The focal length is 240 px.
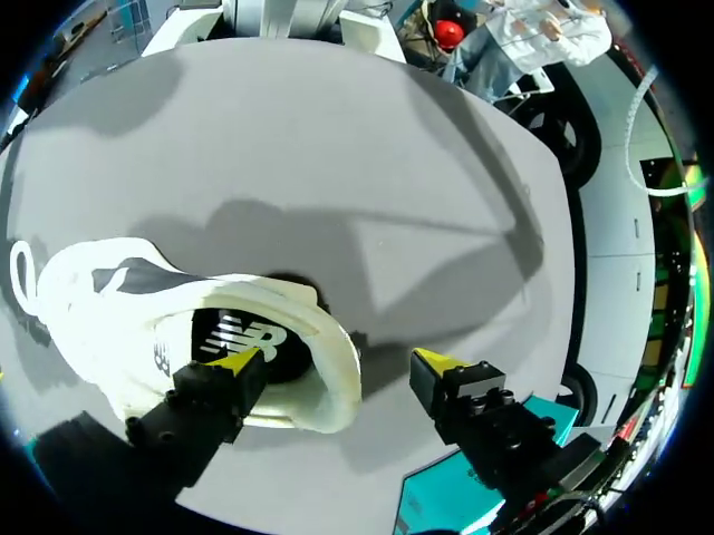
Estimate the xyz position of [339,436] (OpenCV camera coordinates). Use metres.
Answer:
(-0.008, 0.187, 0.209)

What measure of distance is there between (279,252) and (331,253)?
46 millimetres

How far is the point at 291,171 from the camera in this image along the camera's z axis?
0.20 m

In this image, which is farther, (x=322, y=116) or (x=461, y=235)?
(x=461, y=235)

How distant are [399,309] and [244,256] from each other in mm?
156

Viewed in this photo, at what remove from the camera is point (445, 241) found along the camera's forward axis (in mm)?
256

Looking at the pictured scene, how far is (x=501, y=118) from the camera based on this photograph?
33.0 centimetres

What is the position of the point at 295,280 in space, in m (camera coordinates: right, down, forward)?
(-0.045, 0.013, 0.200)

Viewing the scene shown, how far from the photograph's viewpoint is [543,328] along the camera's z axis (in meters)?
0.36

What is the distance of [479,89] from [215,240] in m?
1.34

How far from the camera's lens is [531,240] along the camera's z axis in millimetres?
336

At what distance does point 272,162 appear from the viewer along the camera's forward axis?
0.632ft

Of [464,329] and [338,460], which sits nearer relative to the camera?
[338,460]

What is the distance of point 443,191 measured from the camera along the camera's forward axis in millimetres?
258

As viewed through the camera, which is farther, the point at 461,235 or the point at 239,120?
the point at 461,235

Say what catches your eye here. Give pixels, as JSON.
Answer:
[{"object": "dark insole", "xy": [251, 336]}, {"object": "heel collar", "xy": [337, 369]}]

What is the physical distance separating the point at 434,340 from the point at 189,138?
13.23 inches

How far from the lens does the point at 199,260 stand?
171mm
